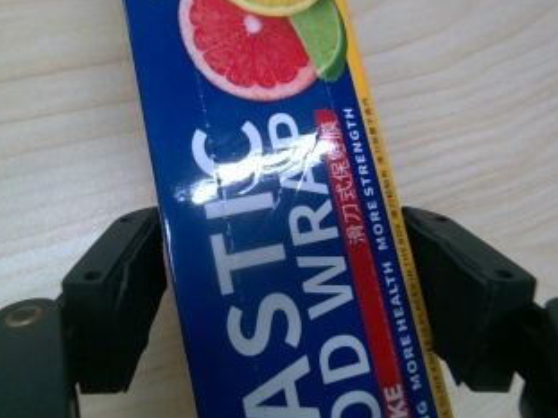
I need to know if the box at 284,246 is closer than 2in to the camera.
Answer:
No
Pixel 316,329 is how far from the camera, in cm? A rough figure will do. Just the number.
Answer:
8
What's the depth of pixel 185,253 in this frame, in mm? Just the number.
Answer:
65
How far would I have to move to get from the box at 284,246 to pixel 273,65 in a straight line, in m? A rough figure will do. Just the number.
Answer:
0.04
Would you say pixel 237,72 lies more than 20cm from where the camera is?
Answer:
No
